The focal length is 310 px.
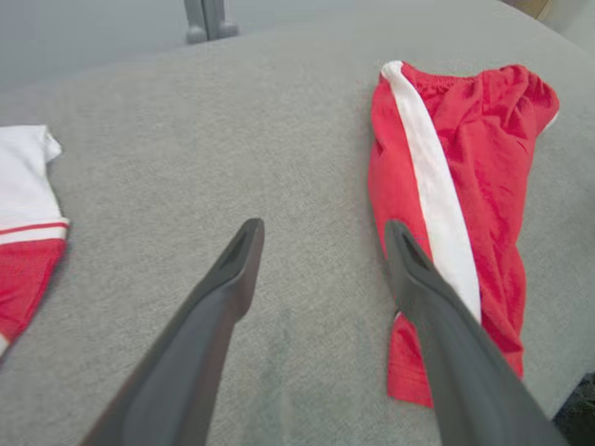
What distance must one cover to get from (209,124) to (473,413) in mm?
275

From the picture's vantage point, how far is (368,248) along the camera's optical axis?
0.225 meters

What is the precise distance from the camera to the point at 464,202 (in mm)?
210

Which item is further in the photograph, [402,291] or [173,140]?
[173,140]

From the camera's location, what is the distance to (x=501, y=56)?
1.312 feet

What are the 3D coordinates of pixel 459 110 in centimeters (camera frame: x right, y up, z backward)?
(13.9, 9.6, -24.7)

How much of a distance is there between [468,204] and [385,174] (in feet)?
0.205

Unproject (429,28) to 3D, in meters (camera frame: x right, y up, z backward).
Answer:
(0.197, 0.291, -0.426)

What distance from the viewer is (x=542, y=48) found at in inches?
17.27

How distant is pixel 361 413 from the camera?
18.0 cm

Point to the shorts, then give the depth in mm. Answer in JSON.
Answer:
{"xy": [476, 155], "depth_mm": 228}

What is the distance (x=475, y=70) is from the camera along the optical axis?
369 millimetres

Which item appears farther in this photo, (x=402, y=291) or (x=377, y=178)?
(x=377, y=178)

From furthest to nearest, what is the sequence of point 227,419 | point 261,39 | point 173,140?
point 261,39
point 173,140
point 227,419

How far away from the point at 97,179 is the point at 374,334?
9.09 inches

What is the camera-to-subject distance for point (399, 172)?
0.214 metres

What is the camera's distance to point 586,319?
0.231 metres

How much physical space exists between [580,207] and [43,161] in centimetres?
47.4
